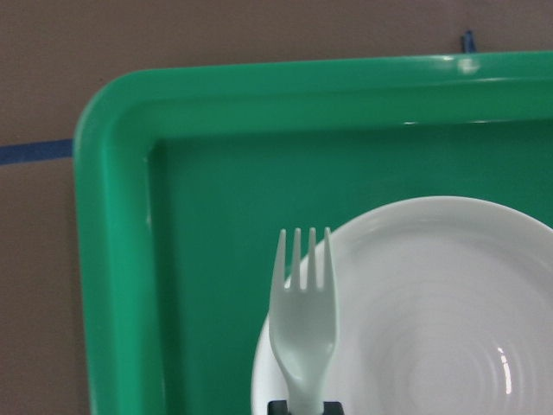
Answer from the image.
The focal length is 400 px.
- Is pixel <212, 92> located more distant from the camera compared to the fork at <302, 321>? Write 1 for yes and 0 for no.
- 1
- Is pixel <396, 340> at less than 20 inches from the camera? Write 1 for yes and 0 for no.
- 1
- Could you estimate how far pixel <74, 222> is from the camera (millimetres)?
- Estimated at 209 millimetres.
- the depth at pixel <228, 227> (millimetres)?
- Close to 210 millimetres.
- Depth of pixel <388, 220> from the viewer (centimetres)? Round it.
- Depth: 20 centimetres.
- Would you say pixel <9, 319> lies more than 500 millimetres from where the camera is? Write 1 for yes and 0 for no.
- 0
